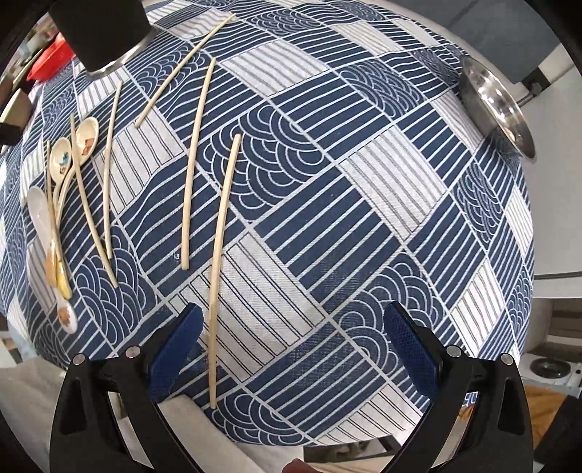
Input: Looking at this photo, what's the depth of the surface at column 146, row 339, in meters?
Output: 0.123
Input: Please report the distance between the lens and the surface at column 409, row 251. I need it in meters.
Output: 0.147
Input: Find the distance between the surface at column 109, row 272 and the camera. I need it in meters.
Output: 0.123
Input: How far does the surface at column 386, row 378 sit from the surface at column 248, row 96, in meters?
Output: 0.245
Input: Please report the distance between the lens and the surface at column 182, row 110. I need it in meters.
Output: 0.144
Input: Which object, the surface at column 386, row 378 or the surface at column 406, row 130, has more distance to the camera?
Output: surface at column 406, row 130
